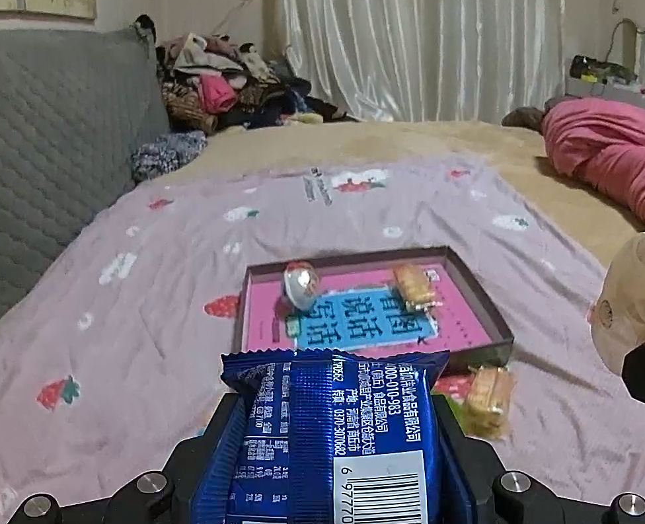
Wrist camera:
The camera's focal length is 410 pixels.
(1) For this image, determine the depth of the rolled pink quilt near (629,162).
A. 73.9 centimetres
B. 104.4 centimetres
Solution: A. 73.9 centimetres
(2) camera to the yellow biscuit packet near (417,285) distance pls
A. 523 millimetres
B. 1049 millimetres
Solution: A. 523 millimetres
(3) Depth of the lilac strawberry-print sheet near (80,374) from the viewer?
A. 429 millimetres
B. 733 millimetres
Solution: A. 429 millimetres
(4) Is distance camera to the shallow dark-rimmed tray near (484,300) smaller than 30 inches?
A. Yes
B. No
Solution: A. Yes
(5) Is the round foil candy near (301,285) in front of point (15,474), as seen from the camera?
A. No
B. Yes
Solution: A. No
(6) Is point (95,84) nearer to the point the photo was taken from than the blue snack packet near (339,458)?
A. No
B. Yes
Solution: A. No
